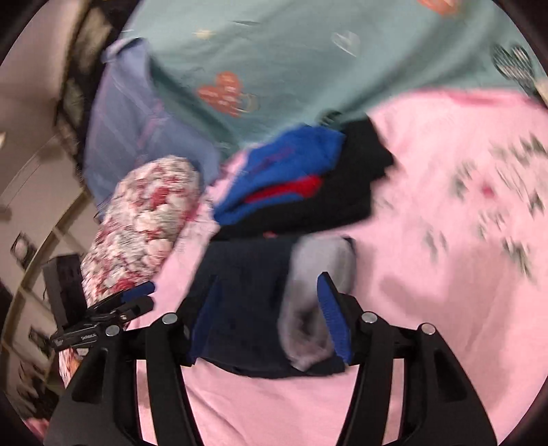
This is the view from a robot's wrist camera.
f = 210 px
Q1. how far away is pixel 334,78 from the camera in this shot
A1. 339 mm.

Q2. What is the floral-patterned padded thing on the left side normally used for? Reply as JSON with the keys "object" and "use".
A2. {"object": "pillow", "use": "resting your head on"}

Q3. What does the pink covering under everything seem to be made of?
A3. It seems to be made of woven fabric, like a bedsheet.

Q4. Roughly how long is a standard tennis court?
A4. About 24 metres (78 feet)

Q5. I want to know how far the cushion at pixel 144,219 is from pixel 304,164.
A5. 463 mm.

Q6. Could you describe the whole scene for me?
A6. This looks like a bed with a pink floral sheet, seen through a wide, curved lens. Some dark folded clothing lies in the middle with blue, black and red fabric just behind it, and there is a floral pillow on the left. Black gripper parts reach in from the bottom and the left edge.

